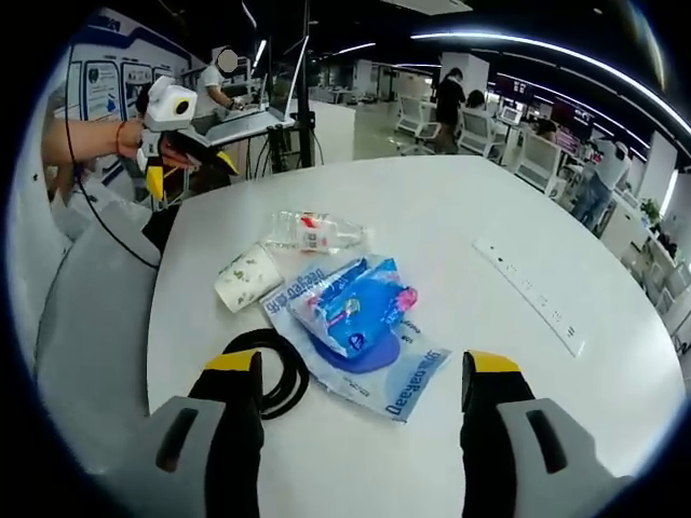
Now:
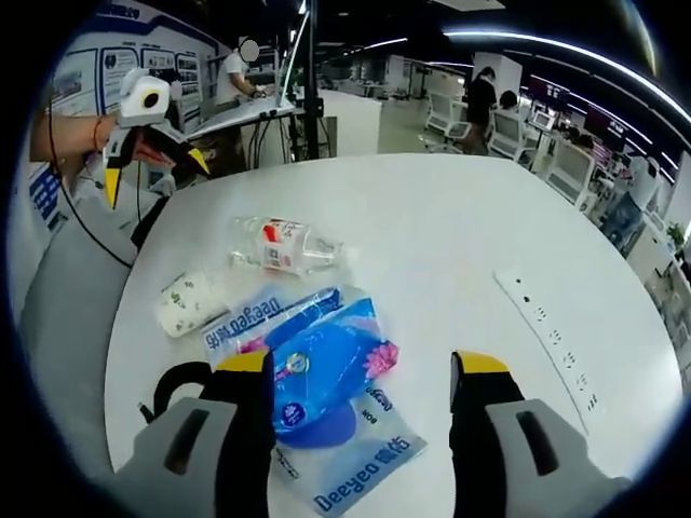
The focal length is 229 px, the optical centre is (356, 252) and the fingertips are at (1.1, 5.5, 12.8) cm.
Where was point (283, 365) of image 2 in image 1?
[342, 309]
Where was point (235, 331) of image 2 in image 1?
[292, 296]
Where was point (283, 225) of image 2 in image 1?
[316, 215]
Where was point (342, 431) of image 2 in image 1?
[391, 351]
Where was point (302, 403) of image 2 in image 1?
[361, 332]
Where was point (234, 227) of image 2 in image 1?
[271, 220]
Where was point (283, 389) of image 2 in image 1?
[346, 324]
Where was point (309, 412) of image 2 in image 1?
[367, 339]
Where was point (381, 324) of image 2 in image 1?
[401, 276]
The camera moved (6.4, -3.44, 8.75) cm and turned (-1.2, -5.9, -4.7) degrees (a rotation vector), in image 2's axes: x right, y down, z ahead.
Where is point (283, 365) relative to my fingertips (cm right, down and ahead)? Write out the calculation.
Same point in image 1: (342, 309)
Lens distortion: too large to triangulate
Depth ≈ 15.8 cm
Right of the camera ≈ -5.8 cm
Down from the camera ≈ 9.0 cm
Offset = (right, down, depth) − fingertips = (-5.8, 9.0, 15.8) − (1.1, 5.5, 12.8) = (-6.9, 3.5, 3.0) cm
Between the fingers? no
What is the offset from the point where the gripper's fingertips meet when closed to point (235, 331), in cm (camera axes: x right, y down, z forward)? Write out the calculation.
Same point in image 1: (292, 296)
Lens distortion: too large to triangulate
Depth ≈ 19.2 cm
Right of the camera ≈ -11.9 cm
Down from the camera ≈ 7.9 cm
Offset = (right, down, depth) − fingertips = (-11.9, 7.9, 19.2) − (1.1, 5.5, 12.8) = (-13.0, 2.4, 6.4) cm
Between the fingers? no
